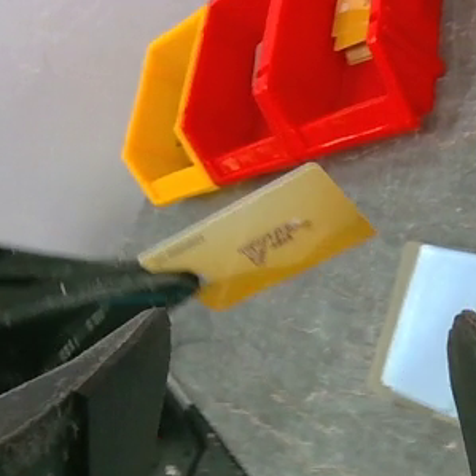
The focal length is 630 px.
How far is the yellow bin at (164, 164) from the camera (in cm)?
69.4
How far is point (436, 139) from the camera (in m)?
0.44
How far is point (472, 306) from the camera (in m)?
0.37
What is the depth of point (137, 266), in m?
0.27
